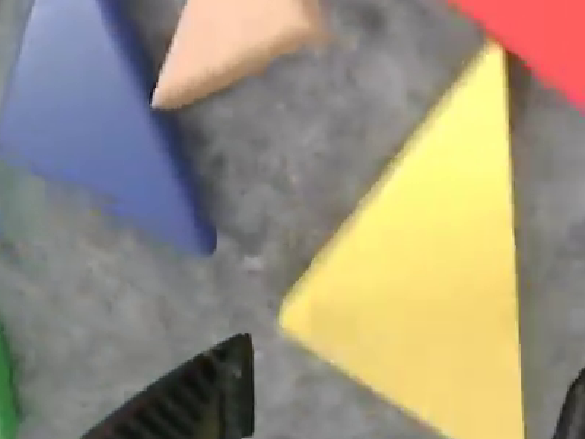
**I'd like the distance from the camera to the spot at pixel x=276, y=44. Use mm. Use a full sentence.**
In this image, the depth of the spot at pixel x=276, y=44 is roughly 115 mm.

**How much distance separates the camera from the spot at pixel x=80, y=2? Use mm. Use a full sentence.**
The spot at pixel x=80, y=2 appears at a camera distance of 118 mm.

**Camera distance of the spot at pixel x=15, y=54? Use mm. Use a full sentence.**
Looking through the camera, the spot at pixel x=15, y=54 is about 129 mm away.

**How far is the spot at pixel x=263, y=295 from me, looking through this camera? Use mm. Use a full sentence.**
The camera sees the spot at pixel x=263, y=295 at a depth of 148 mm.

**How long would a straight line from the spot at pixel x=263, y=295 to the spot at pixel x=15, y=54 be? Use mm. Use a full sentence.**
The distance of the spot at pixel x=263, y=295 from the spot at pixel x=15, y=54 is about 71 mm.

**Depth of the spot at pixel x=137, y=234 from the viewer? Use mm. Use a full sentence.**
The range from the camera to the spot at pixel x=137, y=234 is 143 mm.

**How far away from the viewer does the spot at pixel x=438, y=228 sit? Use mm. Use a full sentence.**
In camera coordinates, the spot at pixel x=438, y=228 has a depth of 128 mm.

